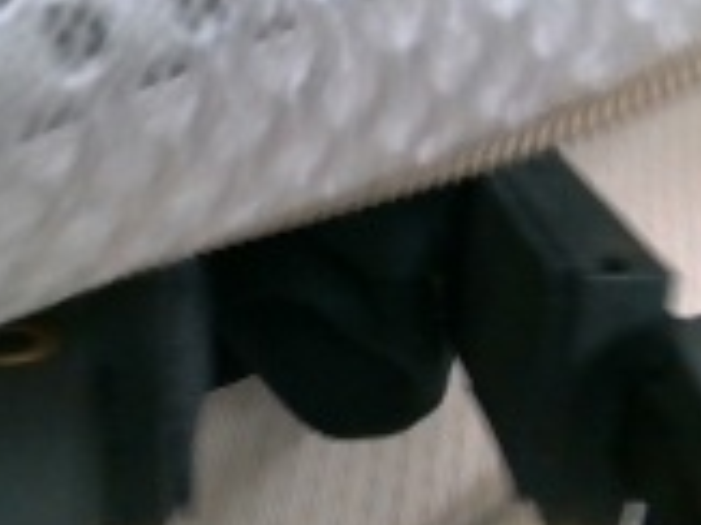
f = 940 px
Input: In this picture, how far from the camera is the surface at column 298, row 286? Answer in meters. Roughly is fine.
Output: 0.10 meters
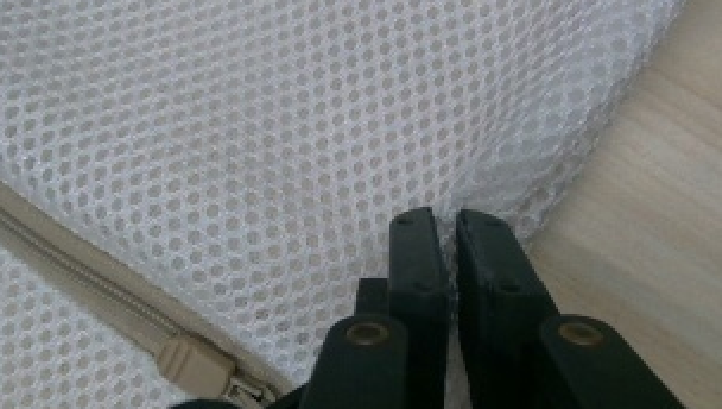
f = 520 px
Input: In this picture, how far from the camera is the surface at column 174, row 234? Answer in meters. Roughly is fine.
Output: 0.10 meters
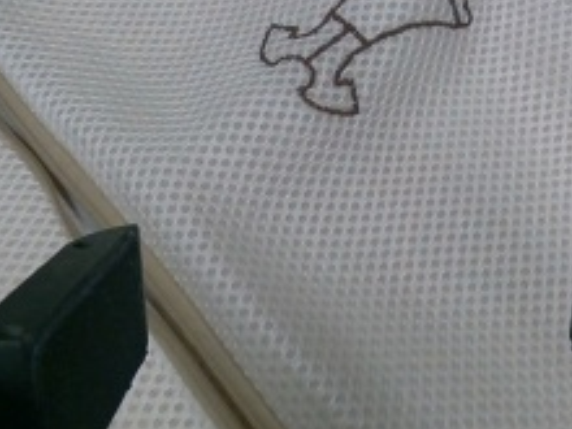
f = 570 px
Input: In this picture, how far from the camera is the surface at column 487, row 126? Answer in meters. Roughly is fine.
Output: 0.20 meters
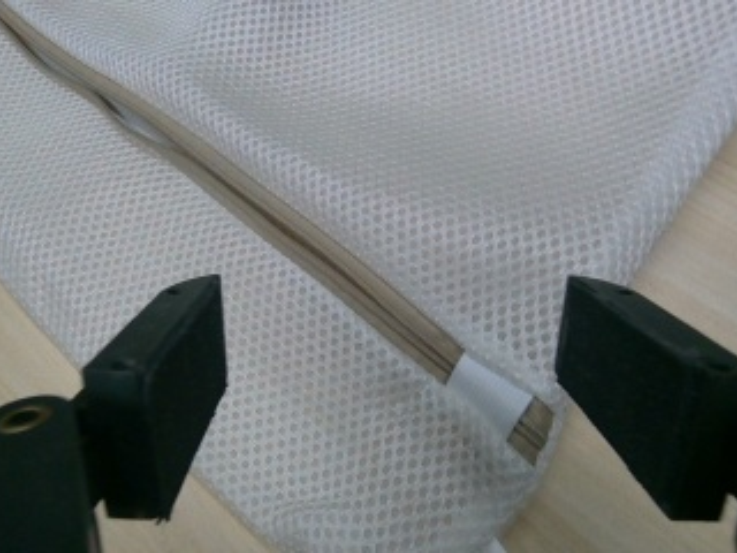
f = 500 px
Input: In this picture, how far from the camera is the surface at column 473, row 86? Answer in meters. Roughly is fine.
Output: 0.20 meters
